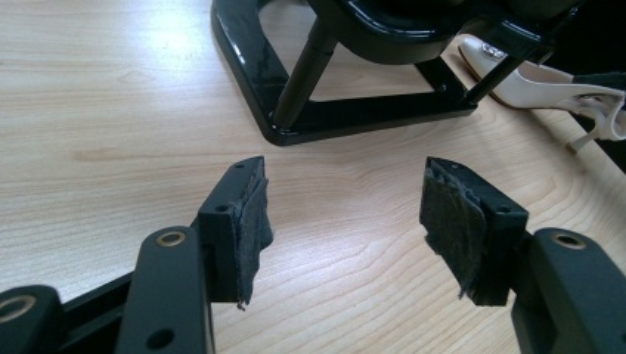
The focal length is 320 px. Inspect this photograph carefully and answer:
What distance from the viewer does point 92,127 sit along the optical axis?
0.18 m

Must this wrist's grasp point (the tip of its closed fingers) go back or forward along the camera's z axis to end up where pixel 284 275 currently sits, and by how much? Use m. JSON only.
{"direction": "forward", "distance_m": 0.066}

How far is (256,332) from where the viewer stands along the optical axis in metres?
0.16

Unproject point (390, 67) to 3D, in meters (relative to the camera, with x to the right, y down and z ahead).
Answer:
(0.084, -0.120, 0.349)

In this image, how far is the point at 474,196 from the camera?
0.263ft

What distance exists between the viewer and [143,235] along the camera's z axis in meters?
0.16

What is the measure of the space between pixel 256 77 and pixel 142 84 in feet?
0.25

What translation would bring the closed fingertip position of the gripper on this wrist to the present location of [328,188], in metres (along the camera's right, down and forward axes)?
(0.001, 0.006, 0.112)

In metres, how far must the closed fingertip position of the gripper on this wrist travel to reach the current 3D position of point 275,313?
0.09

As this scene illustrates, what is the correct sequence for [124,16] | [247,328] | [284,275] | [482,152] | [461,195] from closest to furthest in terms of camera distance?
[461,195] → [247,328] → [284,275] → [124,16] → [482,152]

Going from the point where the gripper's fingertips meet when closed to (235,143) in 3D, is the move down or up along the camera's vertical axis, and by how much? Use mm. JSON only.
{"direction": "up", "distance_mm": 24}

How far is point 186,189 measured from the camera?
18.0cm

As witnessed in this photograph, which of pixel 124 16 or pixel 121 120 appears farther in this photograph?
pixel 124 16

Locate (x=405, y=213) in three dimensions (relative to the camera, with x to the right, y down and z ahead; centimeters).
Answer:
(6.9, 2.7, 24.0)

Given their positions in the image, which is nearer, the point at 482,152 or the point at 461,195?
the point at 461,195

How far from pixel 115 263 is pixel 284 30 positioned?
9.70 inches

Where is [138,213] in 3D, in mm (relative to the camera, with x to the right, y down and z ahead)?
(-89, 18, 163)

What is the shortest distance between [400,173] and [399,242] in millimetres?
64

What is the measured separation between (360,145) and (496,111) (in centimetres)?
24.6

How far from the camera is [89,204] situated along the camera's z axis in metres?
0.16

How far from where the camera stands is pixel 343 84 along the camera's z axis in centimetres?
29.6

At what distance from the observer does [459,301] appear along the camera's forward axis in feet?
0.71

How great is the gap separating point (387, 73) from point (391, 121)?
8.6 cm

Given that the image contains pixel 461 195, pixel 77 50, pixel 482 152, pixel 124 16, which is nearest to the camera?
pixel 461 195

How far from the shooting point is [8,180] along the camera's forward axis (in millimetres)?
147

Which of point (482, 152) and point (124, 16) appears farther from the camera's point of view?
point (482, 152)

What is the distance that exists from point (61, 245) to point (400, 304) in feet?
0.60
